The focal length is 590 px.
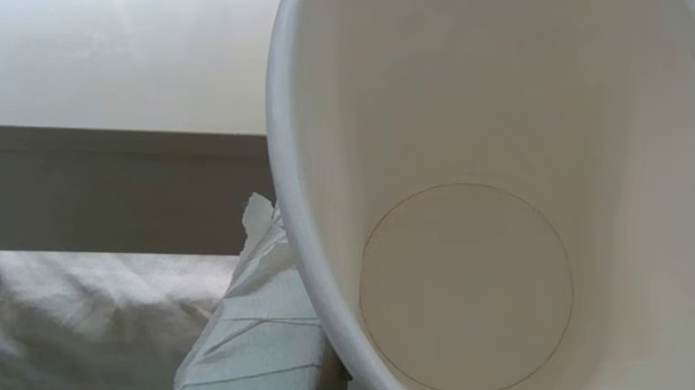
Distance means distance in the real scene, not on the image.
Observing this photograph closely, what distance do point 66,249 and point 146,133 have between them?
117 millimetres

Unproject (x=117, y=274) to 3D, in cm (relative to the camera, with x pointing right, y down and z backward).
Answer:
(-23.7, 8.3, -66.0)

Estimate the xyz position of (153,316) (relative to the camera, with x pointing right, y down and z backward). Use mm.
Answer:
(-196, 125, -643)

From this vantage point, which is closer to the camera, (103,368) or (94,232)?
(94,232)

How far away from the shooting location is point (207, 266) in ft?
2.18

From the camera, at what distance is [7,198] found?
35.9 centimetres

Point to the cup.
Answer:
(516, 138)

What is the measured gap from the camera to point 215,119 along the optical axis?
1.064 ft

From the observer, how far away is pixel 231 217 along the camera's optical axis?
358mm

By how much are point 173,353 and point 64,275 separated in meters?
0.14

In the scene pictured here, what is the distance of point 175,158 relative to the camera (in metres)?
0.33

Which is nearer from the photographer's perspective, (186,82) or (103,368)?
(186,82)

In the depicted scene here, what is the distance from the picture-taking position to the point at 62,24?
405 millimetres

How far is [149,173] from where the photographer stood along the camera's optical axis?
0.34m

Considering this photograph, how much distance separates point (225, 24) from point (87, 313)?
38.7 centimetres

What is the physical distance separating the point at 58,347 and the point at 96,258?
0.10 meters

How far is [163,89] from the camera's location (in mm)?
347
